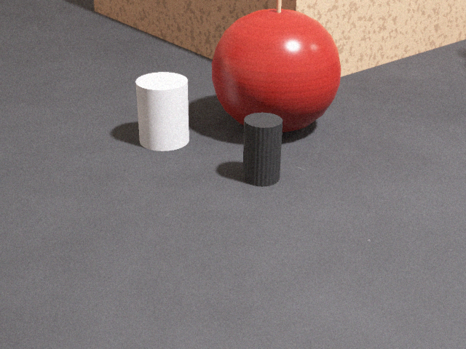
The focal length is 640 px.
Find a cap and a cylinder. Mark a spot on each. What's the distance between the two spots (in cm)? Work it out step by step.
Cap: pixel (262, 149), depth ≈ 28.9 cm
Cylinder: pixel (162, 110), depth ≈ 32.0 cm
Gap across the image ≈ 5.3 cm
Depth gap = 32.0 - 28.9 = 3.1 cm
Total distance = √(gap across the image² + depth gap²) = √(5.3² + 3.1²) = 6.1 cm
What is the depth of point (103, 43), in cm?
49.5
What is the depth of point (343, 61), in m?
0.430
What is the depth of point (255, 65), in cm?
31.3
